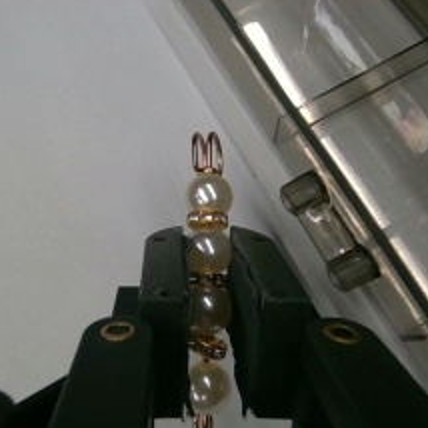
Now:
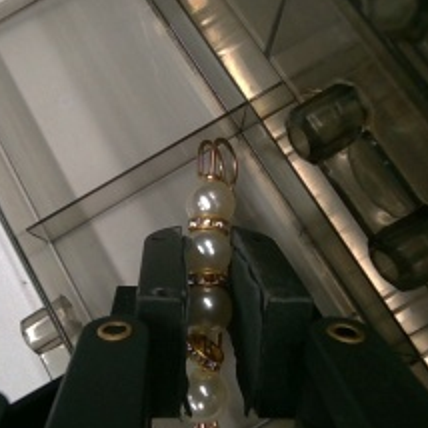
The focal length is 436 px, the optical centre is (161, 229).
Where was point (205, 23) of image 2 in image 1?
out of view
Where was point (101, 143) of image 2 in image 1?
[316, 64]
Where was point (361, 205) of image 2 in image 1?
on the gripper
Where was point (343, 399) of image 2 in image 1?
on the gripper
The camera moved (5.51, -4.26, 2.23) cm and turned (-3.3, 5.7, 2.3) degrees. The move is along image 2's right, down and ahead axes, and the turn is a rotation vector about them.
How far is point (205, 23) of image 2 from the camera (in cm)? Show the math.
Match in image 1: out of view, so can't triangulate
Estimated depth ~ 13.4 cm
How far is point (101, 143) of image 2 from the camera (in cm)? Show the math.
Match in image 1: (316, 64)
Lens distortion: small
With the camera's turn undone = (316, 64) rotated by (3.3, -5.7, -2.3) degrees = (265, 35)
Disparity in x = 265 - 101 = 164 px
Pixels from centre = 265 - 161 = 104 px
Depth = (focal length * move right - pixels from centre * move ahead) / disparity = (436 * 5.51 - 104 * 2.23) / 164 = (2402.36 - 231.92) / 164 = 2170.44 / 164 = 13.2 cm
